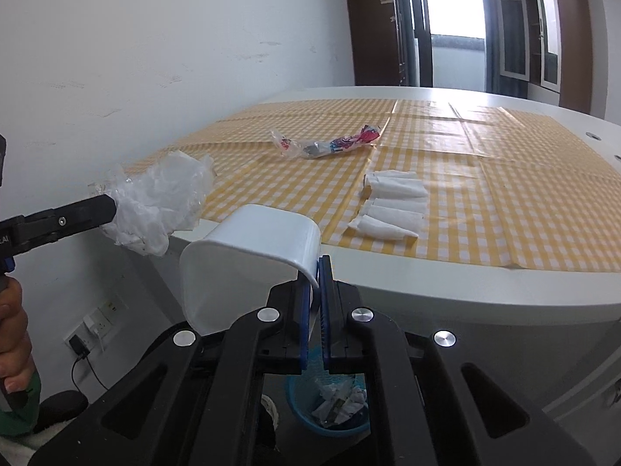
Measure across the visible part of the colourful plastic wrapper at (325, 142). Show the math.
Actual size ≈ 17.1 cm
Endpoints: (275, 145), (375, 140)
Size in the image = √((375 − 275)² + (145 − 140)²) = 100 px
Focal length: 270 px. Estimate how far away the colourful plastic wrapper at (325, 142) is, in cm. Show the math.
Depth = focal length × actual size ÷ size in the image = 270 × 17.1 ÷ 100 = 46.2 cm
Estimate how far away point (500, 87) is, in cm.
248.1
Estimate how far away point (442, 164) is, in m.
0.389
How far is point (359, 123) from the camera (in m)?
0.627
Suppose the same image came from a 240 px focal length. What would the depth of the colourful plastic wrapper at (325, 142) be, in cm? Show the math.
Depth = focal length × actual size ÷ size in the image = 240 × 17.1 ÷ 100 = 41.0 cm
